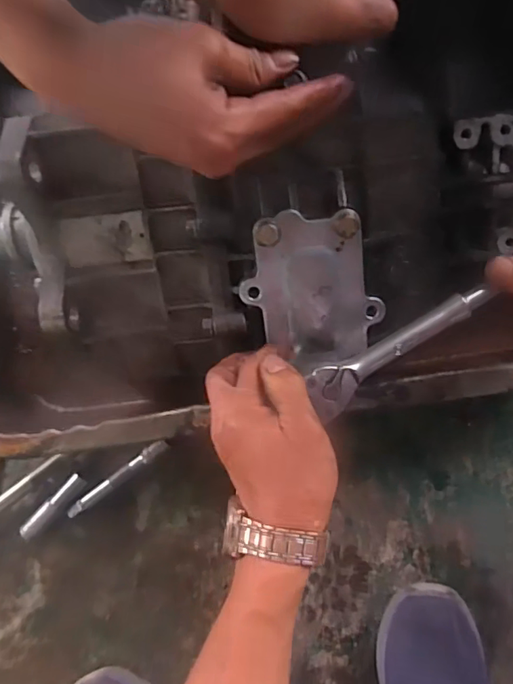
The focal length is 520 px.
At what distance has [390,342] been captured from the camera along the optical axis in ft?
1.085

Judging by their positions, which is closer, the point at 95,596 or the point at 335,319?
the point at 335,319

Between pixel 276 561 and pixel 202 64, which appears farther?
pixel 276 561

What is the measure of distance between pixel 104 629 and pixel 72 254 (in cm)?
38.8

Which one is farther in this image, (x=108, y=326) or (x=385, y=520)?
(x=385, y=520)

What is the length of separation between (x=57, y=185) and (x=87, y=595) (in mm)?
411

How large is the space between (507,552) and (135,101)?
517 millimetres

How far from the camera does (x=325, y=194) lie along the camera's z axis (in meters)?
0.360

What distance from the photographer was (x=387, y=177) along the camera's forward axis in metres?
0.362

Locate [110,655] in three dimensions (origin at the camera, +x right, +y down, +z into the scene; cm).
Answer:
(-14.3, 31.5, 53.1)

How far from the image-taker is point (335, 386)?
1.087ft

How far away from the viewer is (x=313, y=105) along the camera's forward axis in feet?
0.932

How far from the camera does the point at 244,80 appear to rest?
0.895 ft

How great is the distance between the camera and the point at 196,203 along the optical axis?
1.173 ft

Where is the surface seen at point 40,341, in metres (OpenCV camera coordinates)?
(-0.214, 0.000, 0.548)

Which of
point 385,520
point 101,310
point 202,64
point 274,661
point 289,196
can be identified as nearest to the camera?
point 202,64

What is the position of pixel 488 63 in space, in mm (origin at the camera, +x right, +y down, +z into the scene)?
(169, -200, 362)

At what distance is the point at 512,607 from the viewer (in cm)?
49.8

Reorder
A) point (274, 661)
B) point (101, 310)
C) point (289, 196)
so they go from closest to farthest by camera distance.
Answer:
1. point (274, 661)
2. point (289, 196)
3. point (101, 310)

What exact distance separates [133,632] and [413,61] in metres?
0.570

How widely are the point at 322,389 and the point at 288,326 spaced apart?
63mm

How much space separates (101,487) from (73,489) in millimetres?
27

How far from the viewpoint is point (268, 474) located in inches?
12.02
